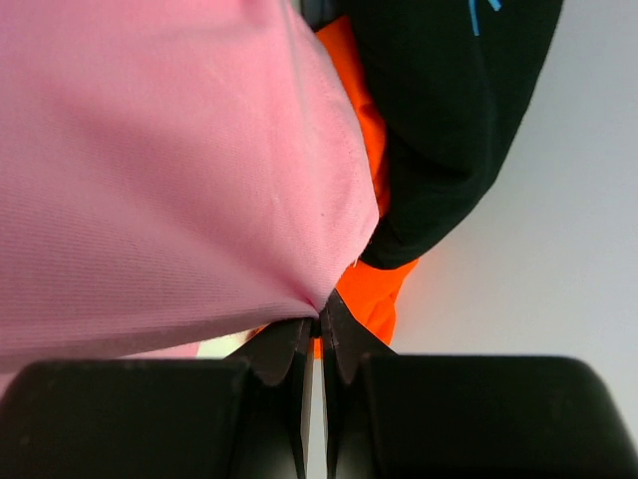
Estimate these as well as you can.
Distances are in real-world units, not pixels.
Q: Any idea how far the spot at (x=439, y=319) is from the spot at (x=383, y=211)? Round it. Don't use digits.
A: Nineteen centimetres.
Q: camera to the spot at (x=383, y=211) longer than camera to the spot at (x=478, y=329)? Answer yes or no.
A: No.
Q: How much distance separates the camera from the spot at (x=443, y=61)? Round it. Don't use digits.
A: Seventeen centimetres.
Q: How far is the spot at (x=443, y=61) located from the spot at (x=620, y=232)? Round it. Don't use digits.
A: Twenty-six centimetres.
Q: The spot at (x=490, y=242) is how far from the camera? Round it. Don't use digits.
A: Thirty-six centimetres.
